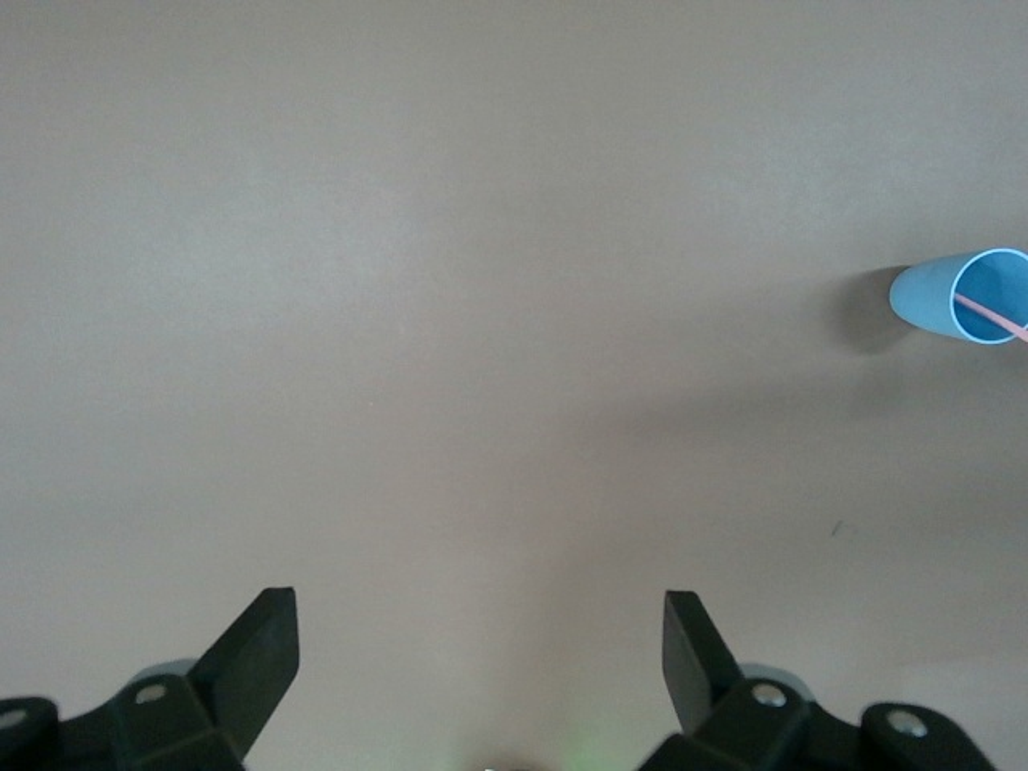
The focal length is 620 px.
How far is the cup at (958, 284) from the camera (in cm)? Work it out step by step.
Physical span ≈ 7.0 cm
Edge pixels: (958, 254), (958, 338)
Apparent span = 338 - 254 = 84 px
Distance from the camera = focal length * physical span / apparent span = 620 * 7.0 / 84 = 51.7 cm
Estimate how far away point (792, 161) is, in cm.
57.6
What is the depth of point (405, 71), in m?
0.56
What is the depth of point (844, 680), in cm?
67.4
